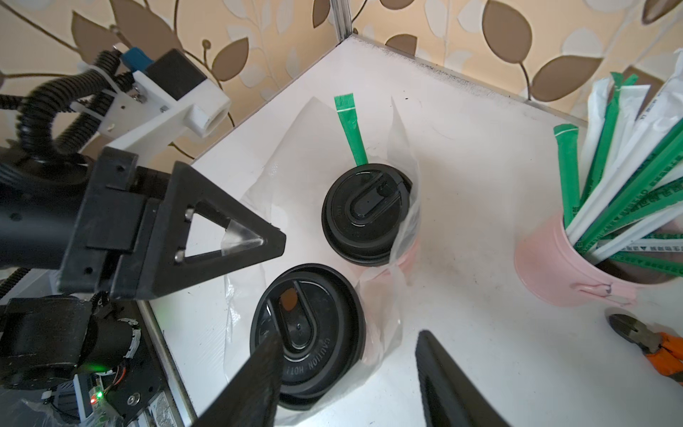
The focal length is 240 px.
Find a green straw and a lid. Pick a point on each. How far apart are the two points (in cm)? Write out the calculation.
Green straw: at (622, 255), depth ≈ 23.9 cm
Lid: at (309, 309), depth ≈ 17.2 cm
Gap in the image plane ≈ 30.4 cm
Depth gap = 23.9 - 17.2 = 6.7 cm
Total distance = sqrt(gap in the image plane^2 + depth gap^2) = sqrt(30.4^2 + 6.7^2) = 31.1 cm
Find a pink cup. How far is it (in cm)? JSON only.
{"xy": [563, 279], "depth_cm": 25.3}
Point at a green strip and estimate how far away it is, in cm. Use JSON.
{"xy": [565, 131], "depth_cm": 17.7}
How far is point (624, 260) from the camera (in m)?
0.240
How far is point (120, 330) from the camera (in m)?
0.342
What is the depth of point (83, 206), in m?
0.109
